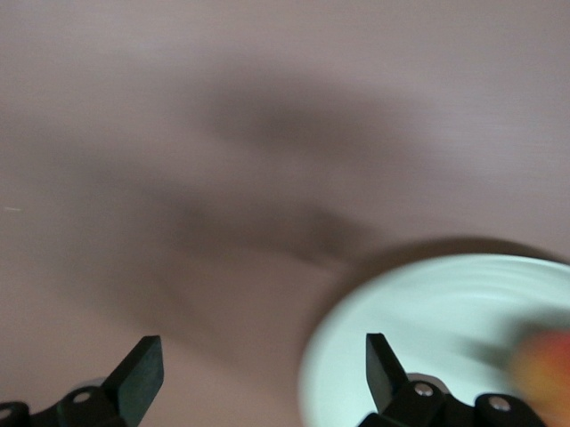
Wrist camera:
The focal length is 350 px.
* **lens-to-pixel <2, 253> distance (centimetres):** 32.4
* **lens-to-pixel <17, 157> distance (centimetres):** 29.1
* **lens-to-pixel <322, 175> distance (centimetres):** 22.9
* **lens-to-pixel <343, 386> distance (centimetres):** 25.5
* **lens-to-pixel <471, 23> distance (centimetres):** 18.7
